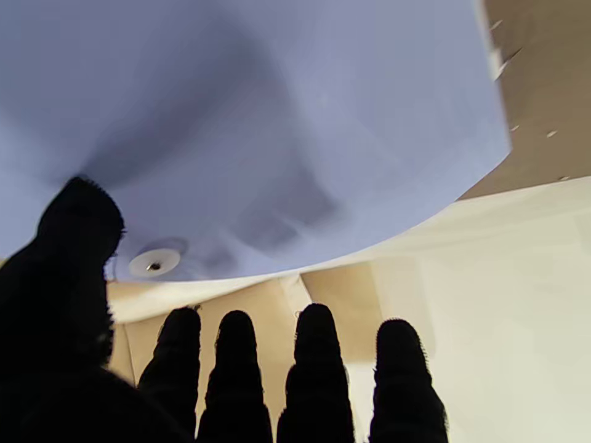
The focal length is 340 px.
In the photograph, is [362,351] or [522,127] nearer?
[522,127]

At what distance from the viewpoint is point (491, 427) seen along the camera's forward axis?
1.104ft

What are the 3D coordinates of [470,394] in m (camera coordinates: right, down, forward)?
(0.168, 0.169, 0.351)

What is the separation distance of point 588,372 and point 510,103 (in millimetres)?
256

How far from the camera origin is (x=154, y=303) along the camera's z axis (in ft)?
1.892

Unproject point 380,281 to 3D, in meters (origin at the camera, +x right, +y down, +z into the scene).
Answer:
(0.098, 0.071, 0.416)

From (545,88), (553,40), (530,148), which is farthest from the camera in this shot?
(530,148)

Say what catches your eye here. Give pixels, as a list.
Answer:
- small round fastener (154, 263)
- bowed cover (244, 122)

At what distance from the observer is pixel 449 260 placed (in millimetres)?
394

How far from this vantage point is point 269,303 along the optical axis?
46.5 centimetres

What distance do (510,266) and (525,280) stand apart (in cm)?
1.7

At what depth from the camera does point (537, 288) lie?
35.8 centimetres

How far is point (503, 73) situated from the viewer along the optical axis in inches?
7.84

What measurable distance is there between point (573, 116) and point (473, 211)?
0.158 m

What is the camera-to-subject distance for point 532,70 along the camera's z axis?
0.201 metres

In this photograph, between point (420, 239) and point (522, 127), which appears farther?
point (420, 239)

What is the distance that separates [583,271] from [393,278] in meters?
0.165

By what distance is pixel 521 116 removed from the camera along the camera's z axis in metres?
0.248
